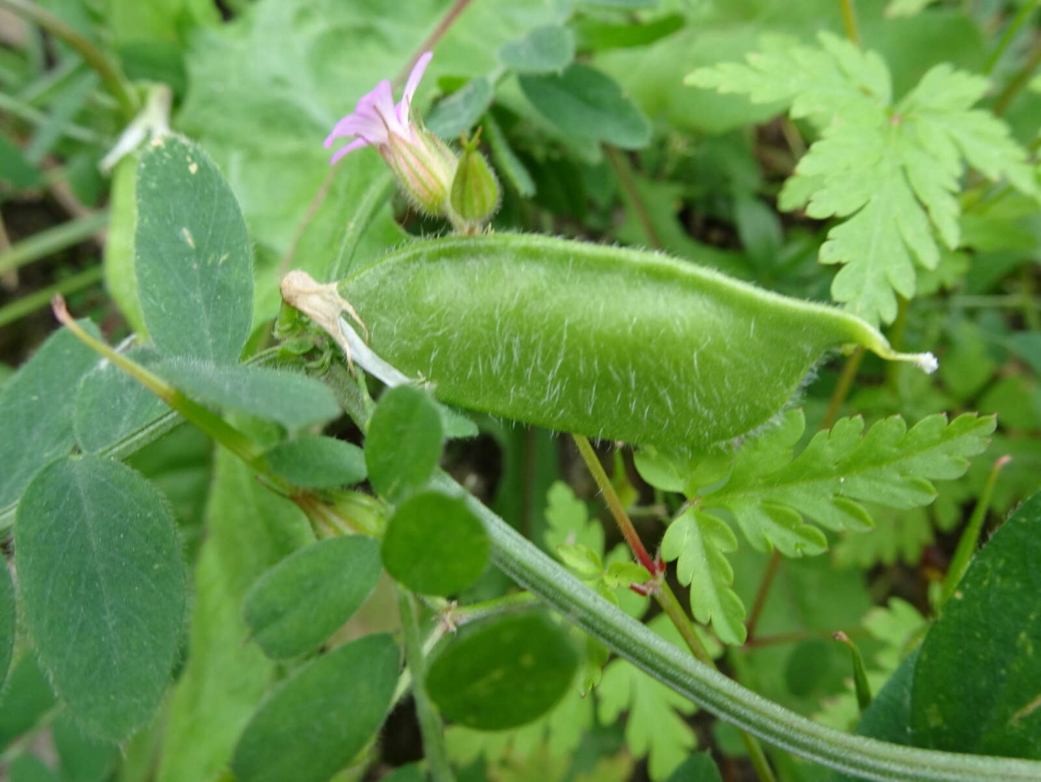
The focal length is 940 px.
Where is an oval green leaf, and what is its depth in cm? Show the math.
Position in the image: (100, 589)
Edges: (81, 456), (123, 737)
Apparent size = sqrt((123 - 81)**2 + (737 - 456)**2) = 284 px
Physical size ~ 1.6 cm
Depth = focal length * physical size / apparent size = 940 * 1.6 / 284 = 5.3 cm
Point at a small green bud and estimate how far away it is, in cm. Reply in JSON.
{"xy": [473, 188], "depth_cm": 5.6}
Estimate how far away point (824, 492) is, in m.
0.06
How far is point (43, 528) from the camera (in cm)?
5.3
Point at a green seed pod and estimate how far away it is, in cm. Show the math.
Position in the image: (589, 337)
Edges: (282, 291), (928, 369)
Apparent size = sqrt((928 - 282)**2 + (369 - 291)**2) = 651 px
Physical size ~ 4.0 cm
Depth = focal length * physical size / apparent size = 940 * 4.0 / 651 = 5.8 cm
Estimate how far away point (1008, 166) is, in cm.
7.0
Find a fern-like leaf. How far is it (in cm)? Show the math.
Position in the image: (811, 495)
Edges: (667, 560), (992, 417)
Apparent size = sqrt((992 - 667)**2 + (560 - 417)**2) = 355 px
Physical size ~ 2.1 cm
Depth = focal length * physical size / apparent size = 940 * 2.1 / 355 = 5.6 cm
